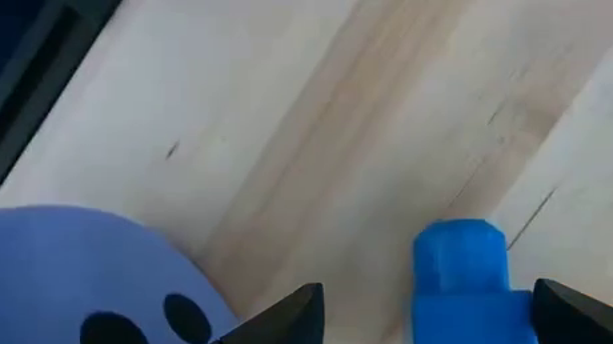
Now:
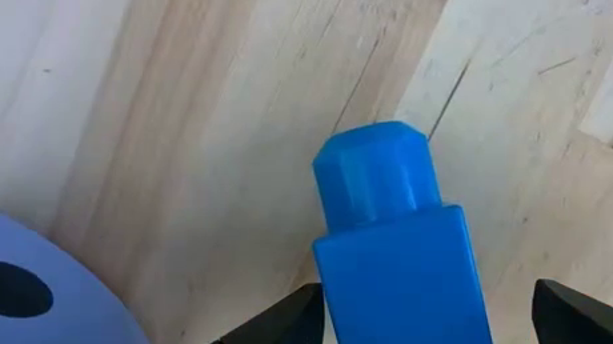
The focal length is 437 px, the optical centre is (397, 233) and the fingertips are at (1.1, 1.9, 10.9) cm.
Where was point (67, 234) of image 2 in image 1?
[210, 263]
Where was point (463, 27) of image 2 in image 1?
[555, 161]
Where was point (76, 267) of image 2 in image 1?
[211, 291]
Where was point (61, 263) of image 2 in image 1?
[202, 287]
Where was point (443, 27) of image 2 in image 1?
[539, 158]
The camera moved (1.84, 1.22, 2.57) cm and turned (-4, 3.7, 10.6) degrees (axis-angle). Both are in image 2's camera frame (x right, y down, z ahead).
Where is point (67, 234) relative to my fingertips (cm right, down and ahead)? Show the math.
In image 1: (210, 263)
Lens distortion: small
Corrected for the turn = (210, 263) rotated by (4, -3.7, -10.6) degrees = (183, 270)
Shift in x = 183 - 67 = 116 px
Pixels from centre = 183 - 397 = -214 px
Depth = (focal length * move right - pixels from centre * move ahead) / shift = (437 * 1.84 - (-214) * 2.57) / 116 = (804.08 - (-549.98)) / 116 = 1354.06 / 116 = 11.7 cm
Right of the camera = (x - centre x) * depth / focal length = (67 - 397) * 11.7 / 437 = -8.8 cm
Down from the camera = (y - centre y) * depth / focal length = (234 - 233) * 11.7 / 437 = 0.0 cm
From the fingertips = (right, down, depth) - fingertips = (-8.8, 0.0, 11.7) - (1.1, 1.9, 10.9) = (-9.9, -1.9, 0.8) cm
Is that point where the fingertips would close? no
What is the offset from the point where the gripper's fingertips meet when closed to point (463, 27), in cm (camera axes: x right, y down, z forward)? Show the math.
In image 1: (555, 161)
Lens distortion: small
Corrected for the turn = (555, 161) rotated by (4, -3.7, -10.6) degrees = (508, 106)
Shift in y = 106 - 27 = 79 px
Pixels from centre = 106 - 233 = -127 px
Depth = (focal length * move down - pixels from centre * move ahead) / shift = (437 * 1.22 - (-127) * 2.57) / 79 = (533.14 - (-326.39)) / 79 = 859.53 / 79 = 10.9 cm
Right of the camera = (x - centre x) * depth / focal length = (463 - 397) * 10.9 / 437 = 1.6 cm
Down from the camera = (y - centre y) * depth / focal length = (27 - 233) * 10.9 / 437 = -5.1 cm
From the fingertips = (right, down, depth) - fingertips = (1.6, -5.1, 10.9) - (1.1, 1.9, 10.9) = (0.5, -7.0, 0.0) cm
Is that point where the fingertips would close? no
